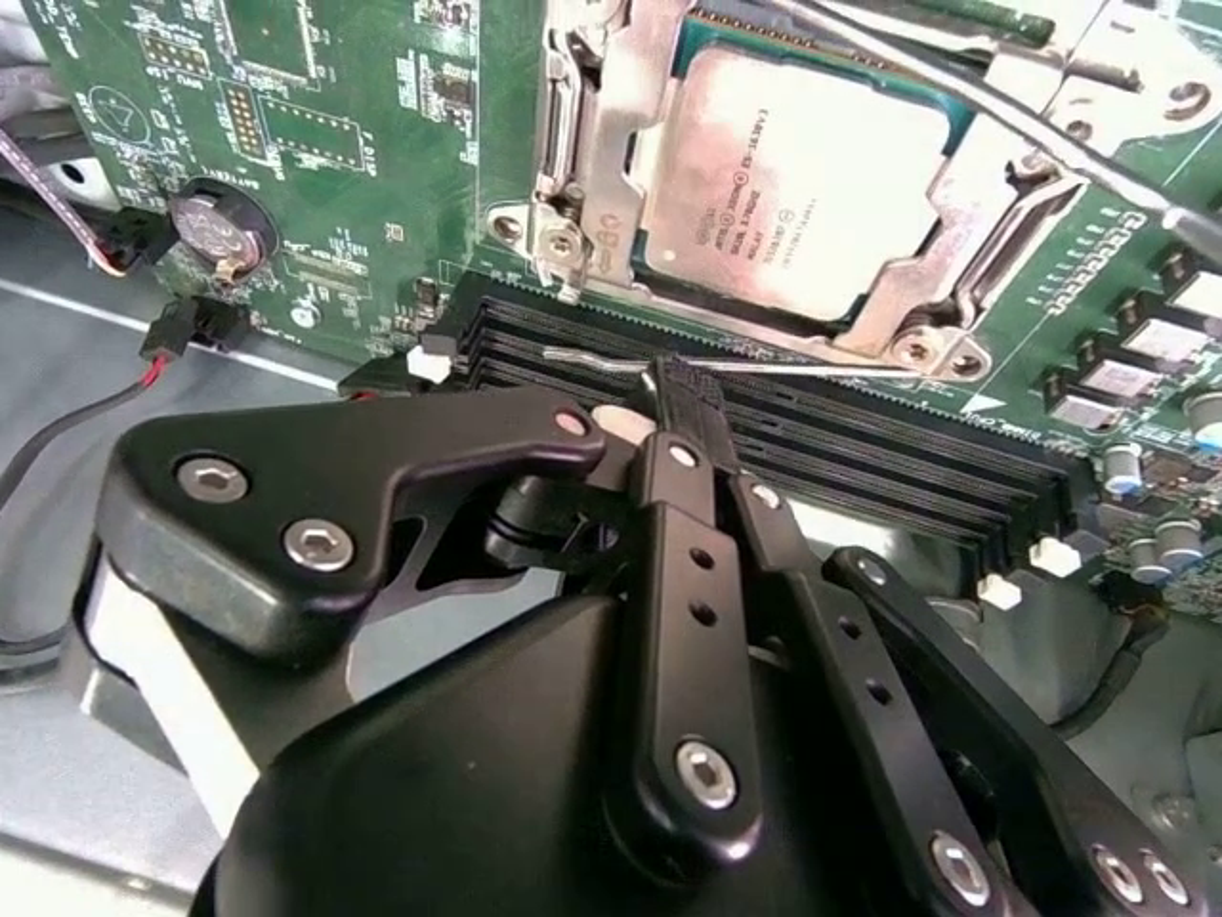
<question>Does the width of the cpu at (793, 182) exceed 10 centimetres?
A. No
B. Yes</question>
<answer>A. No</answer>
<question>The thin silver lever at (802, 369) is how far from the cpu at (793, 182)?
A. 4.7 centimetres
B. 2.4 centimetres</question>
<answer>A. 4.7 centimetres</answer>
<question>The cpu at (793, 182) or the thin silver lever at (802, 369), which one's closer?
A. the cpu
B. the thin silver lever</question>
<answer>A. the cpu</answer>
